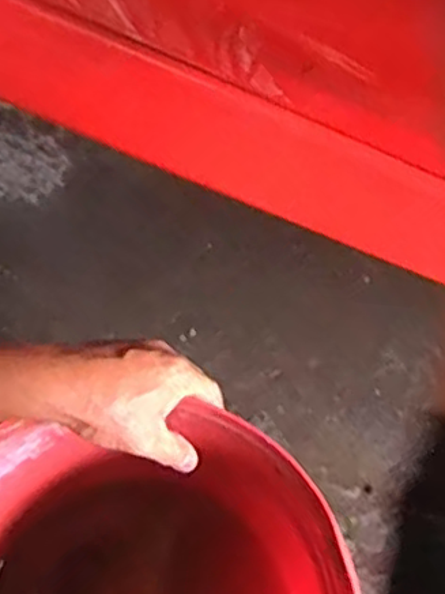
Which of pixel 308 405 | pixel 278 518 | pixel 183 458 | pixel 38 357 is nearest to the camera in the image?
pixel 38 357

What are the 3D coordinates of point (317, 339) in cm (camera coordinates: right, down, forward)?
(11.7, 5.3, 91.9)

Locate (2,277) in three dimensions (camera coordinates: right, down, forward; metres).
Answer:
(-0.265, -0.022, 0.944)

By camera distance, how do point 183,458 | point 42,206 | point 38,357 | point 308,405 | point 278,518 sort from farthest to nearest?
point 42,206 → point 308,405 → point 278,518 → point 183,458 → point 38,357

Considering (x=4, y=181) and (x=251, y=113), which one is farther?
(x=4, y=181)

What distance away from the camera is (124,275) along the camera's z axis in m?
0.958

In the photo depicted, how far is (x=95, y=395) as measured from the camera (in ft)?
1.565

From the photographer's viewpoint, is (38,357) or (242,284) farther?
(242,284)

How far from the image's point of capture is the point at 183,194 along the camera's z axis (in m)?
0.984

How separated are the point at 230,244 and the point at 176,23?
0.601 meters

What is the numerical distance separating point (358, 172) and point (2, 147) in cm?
65.6

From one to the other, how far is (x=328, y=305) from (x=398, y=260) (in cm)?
45.2

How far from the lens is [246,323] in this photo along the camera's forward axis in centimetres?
93.6

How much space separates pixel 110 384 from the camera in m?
0.485

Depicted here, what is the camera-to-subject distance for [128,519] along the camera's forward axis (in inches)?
28.10

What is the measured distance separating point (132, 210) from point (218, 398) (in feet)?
1.609

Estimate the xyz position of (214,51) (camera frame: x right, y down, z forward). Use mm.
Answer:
(-3, -122, 390)

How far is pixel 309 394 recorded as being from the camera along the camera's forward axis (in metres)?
0.890

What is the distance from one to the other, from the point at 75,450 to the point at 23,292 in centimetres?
38.0

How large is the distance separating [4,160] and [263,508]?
0.582 m

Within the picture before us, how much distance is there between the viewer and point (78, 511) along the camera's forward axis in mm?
724

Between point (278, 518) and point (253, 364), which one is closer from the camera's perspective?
point (278, 518)

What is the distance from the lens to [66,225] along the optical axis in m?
0.977
